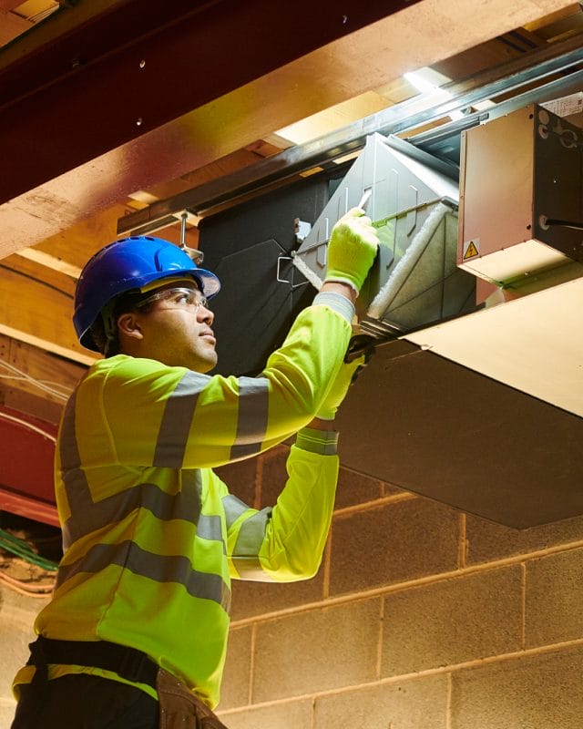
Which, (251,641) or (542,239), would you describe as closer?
(542,239)

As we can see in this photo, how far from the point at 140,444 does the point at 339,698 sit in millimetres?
1875

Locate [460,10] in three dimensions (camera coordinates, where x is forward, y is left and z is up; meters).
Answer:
(2.48, -0.30, 0.63)

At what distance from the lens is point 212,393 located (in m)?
2.49

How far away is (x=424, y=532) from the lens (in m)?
4.12

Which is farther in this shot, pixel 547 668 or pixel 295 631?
pixel 295 631

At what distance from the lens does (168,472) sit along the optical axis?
2.65 m

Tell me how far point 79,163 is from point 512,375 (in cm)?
109

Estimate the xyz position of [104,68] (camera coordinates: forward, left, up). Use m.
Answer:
(3.10, 0.42, 0.66)

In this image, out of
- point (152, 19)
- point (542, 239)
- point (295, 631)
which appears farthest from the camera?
point (295, 631)

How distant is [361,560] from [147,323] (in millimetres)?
1692

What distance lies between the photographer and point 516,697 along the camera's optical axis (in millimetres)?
3645

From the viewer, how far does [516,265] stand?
2.49 meters

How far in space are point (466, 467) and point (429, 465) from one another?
0.30ft

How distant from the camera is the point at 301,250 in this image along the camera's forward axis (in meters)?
3.02

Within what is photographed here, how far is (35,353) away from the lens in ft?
16.5

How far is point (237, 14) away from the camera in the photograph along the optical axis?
281cm

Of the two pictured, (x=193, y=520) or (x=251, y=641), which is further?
(x=251, y=641)

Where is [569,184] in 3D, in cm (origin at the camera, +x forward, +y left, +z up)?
(248, -50, 32)

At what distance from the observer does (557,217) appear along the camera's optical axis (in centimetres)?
245

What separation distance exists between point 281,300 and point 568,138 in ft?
2.62

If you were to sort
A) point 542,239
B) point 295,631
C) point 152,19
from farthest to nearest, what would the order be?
point 295,631 → point 152,19 → point 542,239

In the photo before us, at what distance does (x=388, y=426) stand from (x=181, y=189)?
4.48 feet
